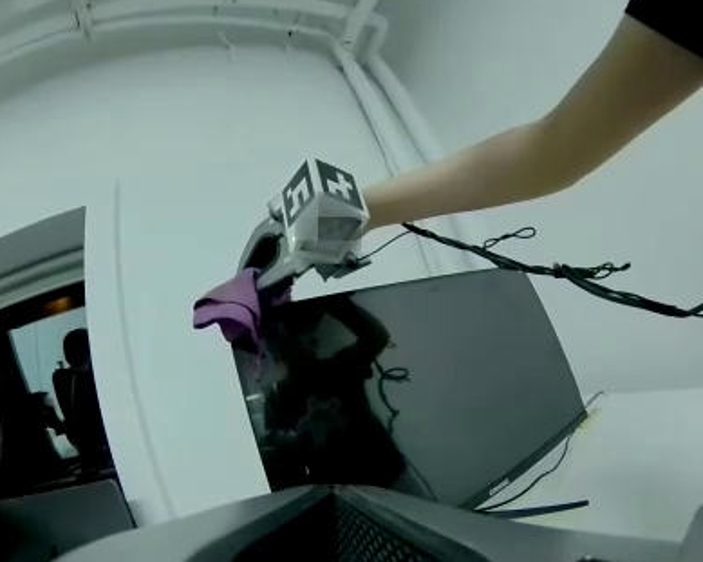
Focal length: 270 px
- Could you check if the monitor at [459, 387] is closer to the camera than 70 cm? (yes/no)
- yes
- What's the extra depth of the point at [217, 485] beyond the point at [431, 496]? Round it.
- Close to 22 cm.
- Length of the straight line joining the monitor at [459, 387] and the cloth at [232, 306]? Round it.
- About 35 cm.
- Say which is more distant from the camera: the cloth at [232, 306] or the point at [131, 318].
- The point at [131, 318] lies farther out.
- Could you estimate how far the point at [582, 436] is from the camera? Round it.
- That's 52 cm.
- What's the distance to the point at [232, 163] from the camera position? Round it.
- About 90 cm from the camera.
